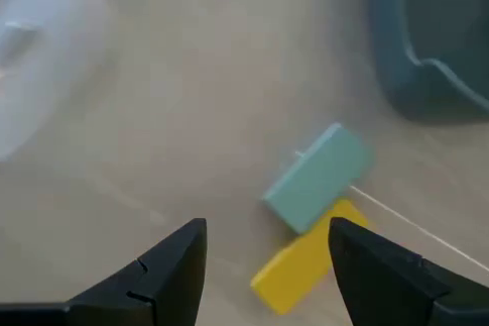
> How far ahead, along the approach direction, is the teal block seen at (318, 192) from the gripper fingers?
The forward offset of the teal block seen at (318, 192) from the gripper's fingertips along the approach axis is 6.5cm.
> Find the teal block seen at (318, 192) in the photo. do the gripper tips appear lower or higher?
In the photo, the gripper tips appear lower than the teal block seen at (318, 192).
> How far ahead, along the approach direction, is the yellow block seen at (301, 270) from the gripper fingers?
The forward offset of the yellow block seen at (301, 270) from the gripper's fingertips along the approach axis is 4.9cm.
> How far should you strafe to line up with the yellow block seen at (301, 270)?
The left/right displacement of the yellow block seen at (301, 270) relative to the tool tip is 1.9cm to the right.
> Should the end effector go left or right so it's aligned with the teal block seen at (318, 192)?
In the photo, the teal block seen at (318, 192) is found to the right of the gripper.
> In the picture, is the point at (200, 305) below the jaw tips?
Yes.
